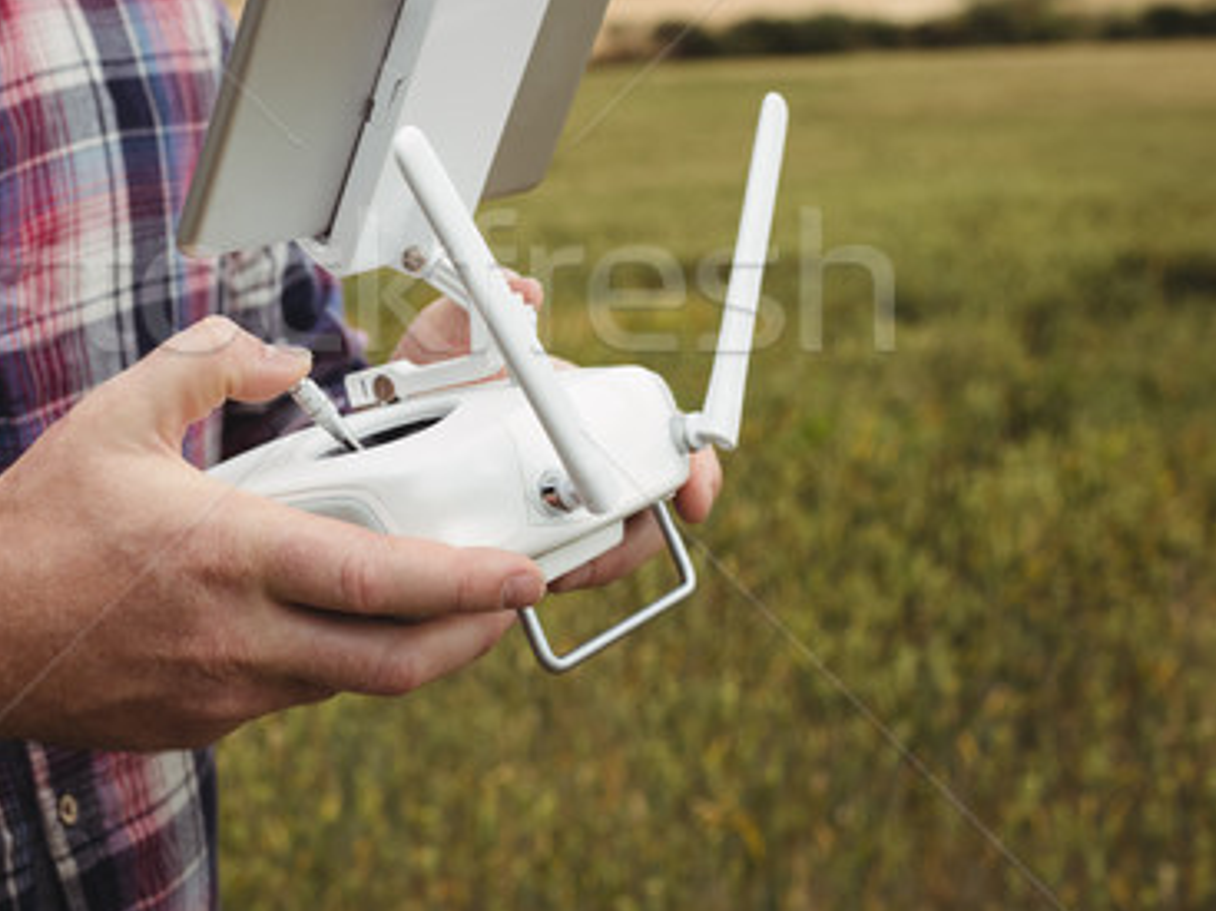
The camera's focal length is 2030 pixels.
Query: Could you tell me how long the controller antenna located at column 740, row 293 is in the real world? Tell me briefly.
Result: It's about 3.9in long.
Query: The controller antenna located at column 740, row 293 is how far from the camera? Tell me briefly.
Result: Looks like 22.3in.
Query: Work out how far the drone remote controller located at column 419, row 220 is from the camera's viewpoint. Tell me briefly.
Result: Roughly 22.7in.
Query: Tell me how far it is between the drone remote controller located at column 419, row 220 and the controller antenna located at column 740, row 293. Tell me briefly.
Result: Around 3.6in, point to point.
